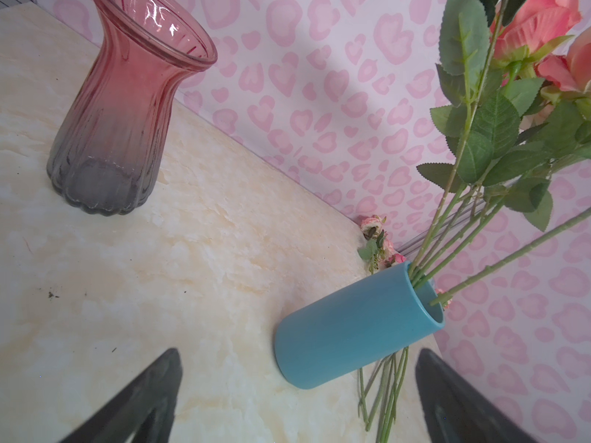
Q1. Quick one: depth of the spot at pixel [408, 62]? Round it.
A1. 55 centimeters

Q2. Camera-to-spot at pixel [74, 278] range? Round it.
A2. 25 centimeters

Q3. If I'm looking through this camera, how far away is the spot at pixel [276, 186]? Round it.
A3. 61 centimeters

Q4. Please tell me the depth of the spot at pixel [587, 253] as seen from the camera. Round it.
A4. 62 centimeters

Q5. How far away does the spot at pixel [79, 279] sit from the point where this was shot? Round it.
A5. 25 centimeters

